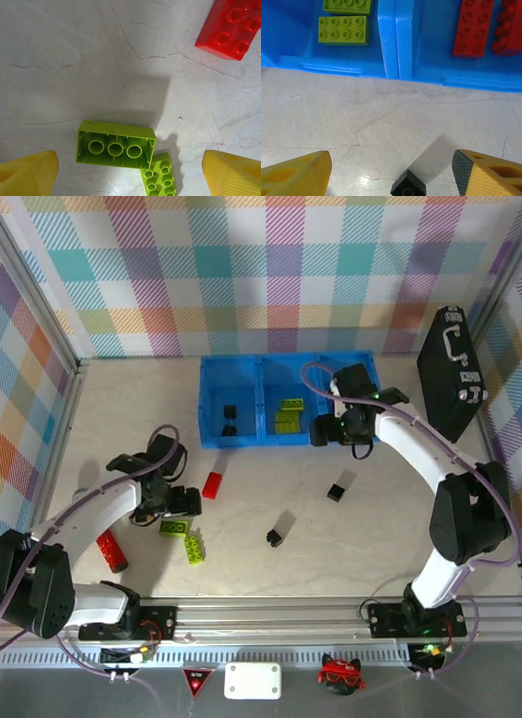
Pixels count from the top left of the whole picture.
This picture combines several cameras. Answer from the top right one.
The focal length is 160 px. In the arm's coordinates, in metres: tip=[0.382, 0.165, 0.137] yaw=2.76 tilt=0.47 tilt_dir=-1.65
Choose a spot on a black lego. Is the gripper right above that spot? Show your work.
Black lego: pixel (408, 185)
Going straight down, the gripper lands at: (405, 124)
Offset right in the image ≈ 0.004 m
Offset up in the image ≈ -0.073 m
Image right, in the arm's axes = (cos(yaw), sin(yaw)) = (cos(2.76), sin(2.76)) = (-0.928, 0.372)
Image up, in the arm's axes = (-sin(yaw), cos(yaw)) = (-0.372, -0.928)
Move = offset right · image right + offset up · image up = 0.004 · (-0.928, 0.372) + (-0.073) · (-0.372, -0.928) = (0.023, 0.069) m
Goal = tip + move = (0.382, 0.165) + (0.023, 0.069) = (0.405, 0.234) m
Distance to move = √(0.023² + 0.069²) = 0.073 m
Lined up (within 0.02 m)? 0.073 ≥ 0.02, so no
